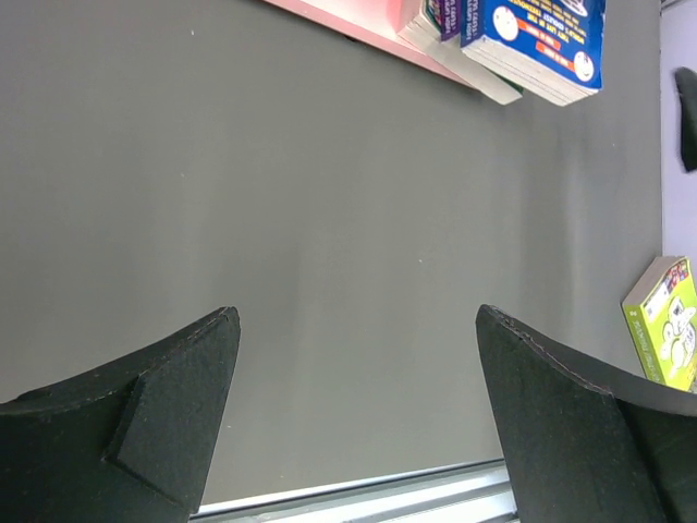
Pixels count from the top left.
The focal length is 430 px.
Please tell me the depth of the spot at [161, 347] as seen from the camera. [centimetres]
10.5 cm
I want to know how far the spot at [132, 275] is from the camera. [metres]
0.247 m
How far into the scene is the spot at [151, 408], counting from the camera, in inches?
3.5 in
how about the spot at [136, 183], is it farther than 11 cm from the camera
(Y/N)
Y
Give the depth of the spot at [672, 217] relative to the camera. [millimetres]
653 mm
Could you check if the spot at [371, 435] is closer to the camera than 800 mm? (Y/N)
Y
